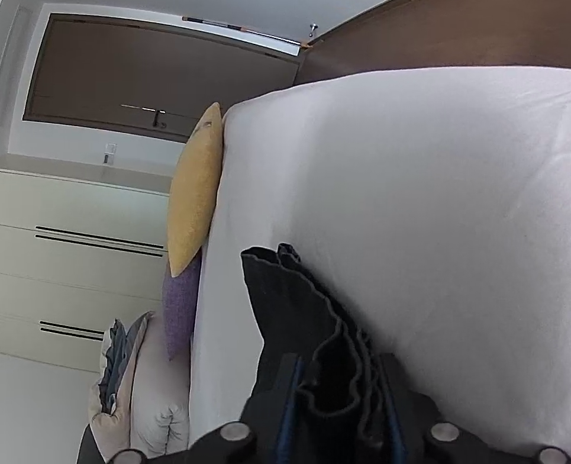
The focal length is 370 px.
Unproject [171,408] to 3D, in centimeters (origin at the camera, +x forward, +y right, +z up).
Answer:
(105.9, -38.8, -55.8)

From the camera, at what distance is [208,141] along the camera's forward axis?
0.856 m

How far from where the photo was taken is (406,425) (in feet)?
0.243

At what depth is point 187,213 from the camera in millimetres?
931

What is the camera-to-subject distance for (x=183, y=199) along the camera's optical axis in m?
0.922

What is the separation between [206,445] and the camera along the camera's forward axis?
0.222ft

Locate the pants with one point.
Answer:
(294,309)

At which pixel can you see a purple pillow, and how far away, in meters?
(179, 314), 1.135 meters

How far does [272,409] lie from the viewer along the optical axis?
84mm

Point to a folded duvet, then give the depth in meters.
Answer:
(129, 403), 1.113 meters

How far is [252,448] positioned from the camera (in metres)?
0.070

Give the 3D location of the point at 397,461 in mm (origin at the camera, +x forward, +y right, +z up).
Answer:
(65, 23, -49)

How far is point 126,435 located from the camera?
1.062 meters
